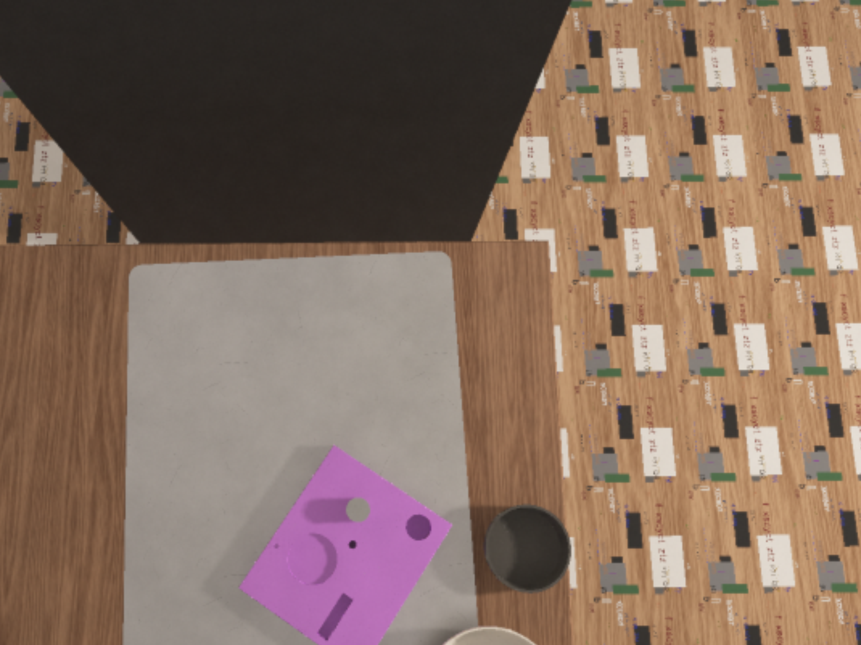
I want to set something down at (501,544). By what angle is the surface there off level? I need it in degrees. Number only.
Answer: 0
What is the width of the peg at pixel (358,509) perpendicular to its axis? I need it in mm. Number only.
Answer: 22
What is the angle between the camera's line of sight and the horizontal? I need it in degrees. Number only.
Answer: 77
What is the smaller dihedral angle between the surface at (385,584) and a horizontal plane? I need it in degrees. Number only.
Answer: 0
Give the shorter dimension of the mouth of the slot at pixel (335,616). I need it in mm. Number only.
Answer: 11
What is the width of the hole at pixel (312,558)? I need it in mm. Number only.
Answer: 46
